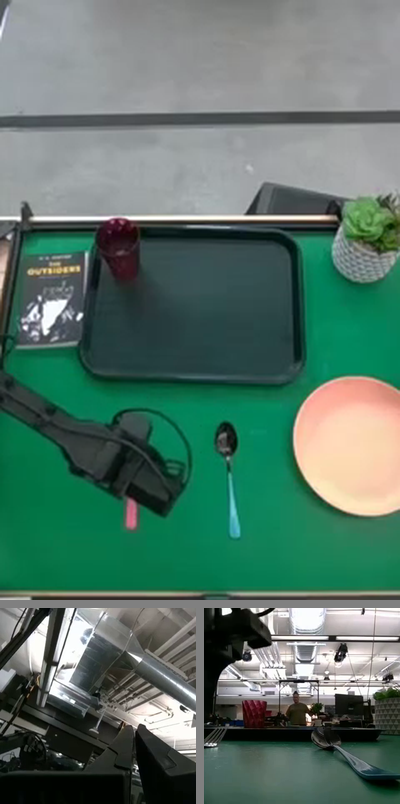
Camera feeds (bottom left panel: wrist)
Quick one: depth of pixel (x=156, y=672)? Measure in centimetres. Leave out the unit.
239.8
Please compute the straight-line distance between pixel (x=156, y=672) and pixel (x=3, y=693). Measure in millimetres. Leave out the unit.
3745
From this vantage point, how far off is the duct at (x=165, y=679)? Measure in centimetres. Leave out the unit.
243.3
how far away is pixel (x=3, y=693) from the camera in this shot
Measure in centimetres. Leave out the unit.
456.1
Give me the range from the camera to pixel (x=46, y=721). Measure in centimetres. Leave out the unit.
501.3
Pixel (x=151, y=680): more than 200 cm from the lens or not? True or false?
true
